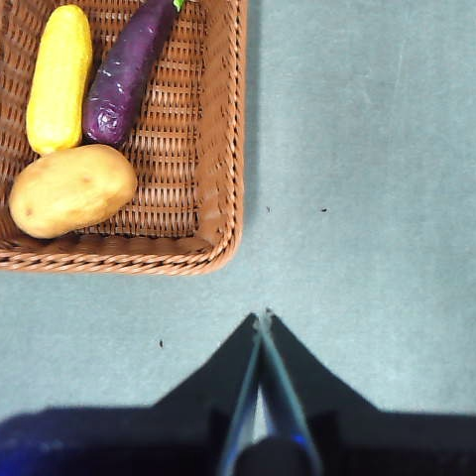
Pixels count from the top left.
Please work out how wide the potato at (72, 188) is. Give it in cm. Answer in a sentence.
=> The width across the potato at (72, 188) works out to 5.6cm.
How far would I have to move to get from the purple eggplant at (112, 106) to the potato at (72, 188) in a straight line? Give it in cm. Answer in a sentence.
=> The Euclidean distance from the purple eggplant at (112, 106) to the potato at (72, 188) measures 7.7cm.
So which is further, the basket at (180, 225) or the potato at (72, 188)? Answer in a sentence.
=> In this photo, of the basket at (180, 225) and the potato at (72, 188), the more distant one is the basket.
